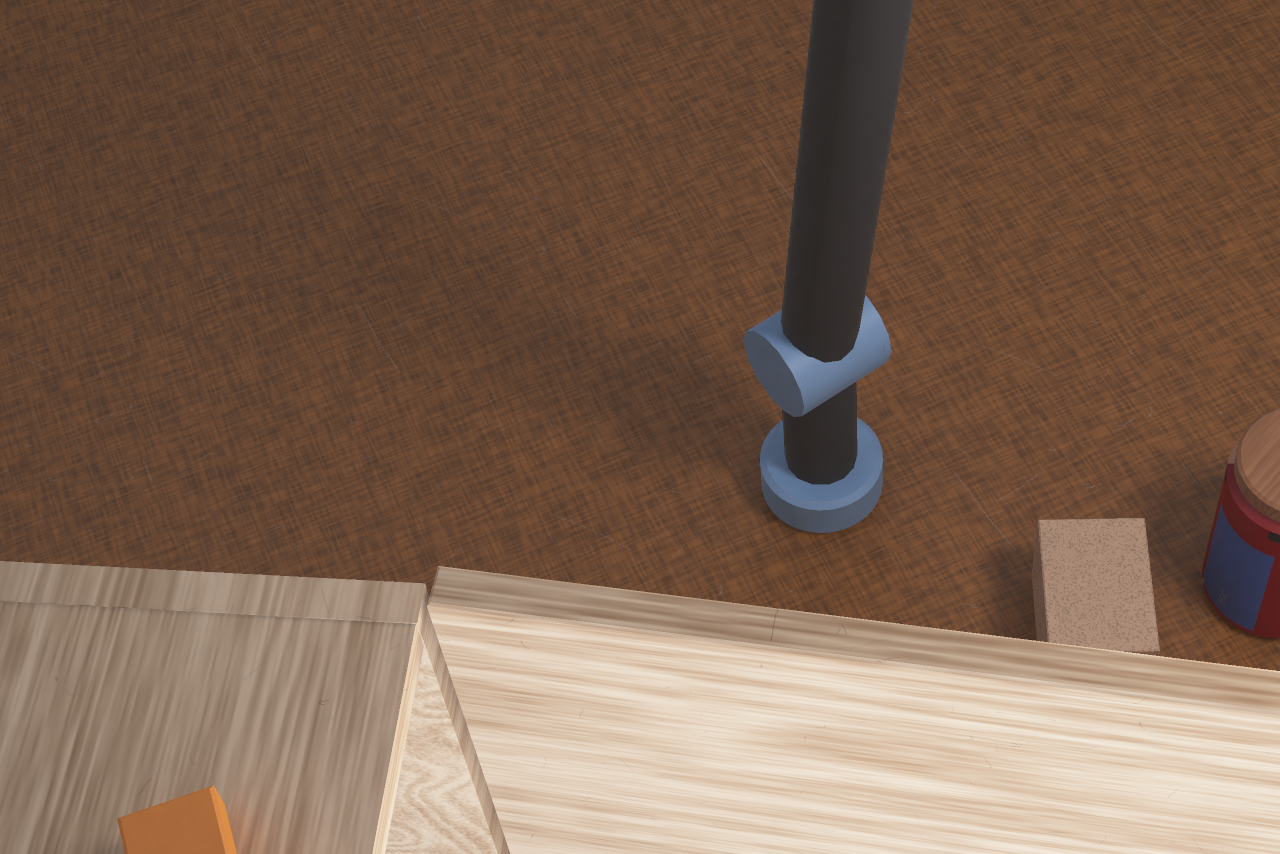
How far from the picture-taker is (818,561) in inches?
54.62

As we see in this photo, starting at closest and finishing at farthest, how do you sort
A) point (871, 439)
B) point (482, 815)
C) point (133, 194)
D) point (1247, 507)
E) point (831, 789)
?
1. point (831, 789)
2. point (482, 815)
3. point (1247, 507)
4. point (871, 439)
5. point (133, 194)

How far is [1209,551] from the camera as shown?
1.320 meters

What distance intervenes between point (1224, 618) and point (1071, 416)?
17.4cm

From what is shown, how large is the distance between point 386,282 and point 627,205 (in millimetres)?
180

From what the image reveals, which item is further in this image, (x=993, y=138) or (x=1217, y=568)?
(x=993, y=138)

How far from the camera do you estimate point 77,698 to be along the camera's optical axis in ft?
2.112

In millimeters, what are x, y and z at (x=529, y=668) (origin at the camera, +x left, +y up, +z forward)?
(34, -74, 673)

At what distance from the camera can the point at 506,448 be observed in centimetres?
145.7

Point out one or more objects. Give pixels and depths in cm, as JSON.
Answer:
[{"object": "box", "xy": [1094, 585], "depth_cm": 128.6}]

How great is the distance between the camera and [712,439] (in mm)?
1447

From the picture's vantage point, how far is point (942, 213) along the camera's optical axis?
153.7cm

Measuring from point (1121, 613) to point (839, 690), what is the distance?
2.186ft

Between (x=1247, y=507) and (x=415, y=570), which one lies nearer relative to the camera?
(x=1247, y=507)

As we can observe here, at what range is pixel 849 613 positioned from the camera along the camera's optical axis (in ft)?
4.476

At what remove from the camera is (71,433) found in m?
1.496

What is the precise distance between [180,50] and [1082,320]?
0.721 meters

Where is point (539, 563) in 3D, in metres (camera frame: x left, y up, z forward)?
(0.064, -0.087, 1.405)
